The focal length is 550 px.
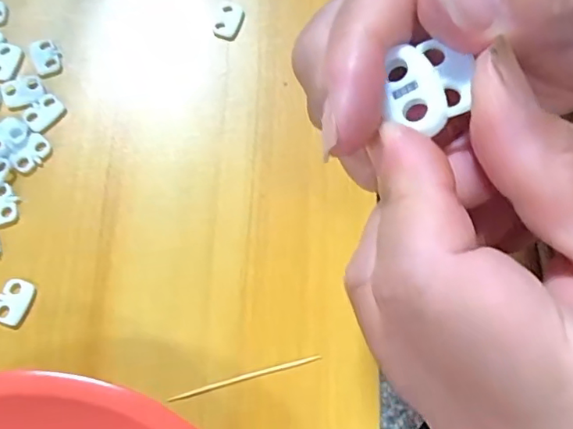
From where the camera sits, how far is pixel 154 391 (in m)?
0.220

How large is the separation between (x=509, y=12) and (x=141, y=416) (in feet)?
0.569

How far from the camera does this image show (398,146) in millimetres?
112

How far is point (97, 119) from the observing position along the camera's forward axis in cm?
25.1

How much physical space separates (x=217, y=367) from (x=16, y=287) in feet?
0.302

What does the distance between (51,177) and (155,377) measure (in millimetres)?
101

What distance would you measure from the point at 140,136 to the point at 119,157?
1.3cm

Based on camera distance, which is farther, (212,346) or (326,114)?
(212,346)

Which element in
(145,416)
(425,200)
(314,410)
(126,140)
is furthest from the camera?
(126,140)

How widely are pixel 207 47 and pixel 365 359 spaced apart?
6.37 inches

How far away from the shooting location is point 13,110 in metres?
0.253

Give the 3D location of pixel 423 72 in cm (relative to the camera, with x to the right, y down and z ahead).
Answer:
(3.0, -3.1, 11.9)

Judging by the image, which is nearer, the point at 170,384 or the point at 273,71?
the point at 170,384

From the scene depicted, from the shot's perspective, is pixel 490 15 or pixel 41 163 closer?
pixel 490 15

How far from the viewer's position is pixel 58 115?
0.828ft

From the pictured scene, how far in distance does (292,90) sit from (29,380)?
0.165 m

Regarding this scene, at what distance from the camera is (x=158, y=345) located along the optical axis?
0.224 m

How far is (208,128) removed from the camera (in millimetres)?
249

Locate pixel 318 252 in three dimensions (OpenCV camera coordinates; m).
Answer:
(0.014, 0.016, 0.236)

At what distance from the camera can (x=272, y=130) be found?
0.252m

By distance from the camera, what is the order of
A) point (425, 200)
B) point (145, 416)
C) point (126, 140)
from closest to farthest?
1. point (425, 200)
2. point (145, 416)
3. point (126, 140)

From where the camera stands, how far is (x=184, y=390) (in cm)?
22.0

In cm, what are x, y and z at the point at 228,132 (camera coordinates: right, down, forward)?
(-2.7, -3.7, 25.0)
